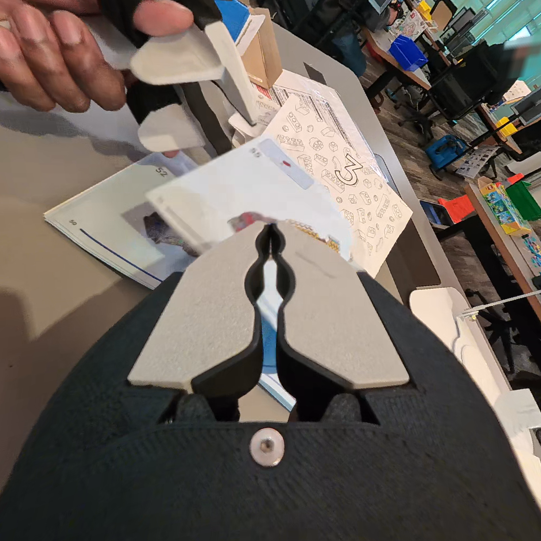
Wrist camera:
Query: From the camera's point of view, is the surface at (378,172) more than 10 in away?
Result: yes
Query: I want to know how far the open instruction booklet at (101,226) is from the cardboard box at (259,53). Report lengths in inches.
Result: ~15 in
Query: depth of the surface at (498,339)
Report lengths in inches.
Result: ~91 in
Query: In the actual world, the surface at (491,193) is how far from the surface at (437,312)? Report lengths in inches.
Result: ~55 in
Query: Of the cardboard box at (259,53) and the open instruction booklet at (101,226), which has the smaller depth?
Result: the open instruction booklet
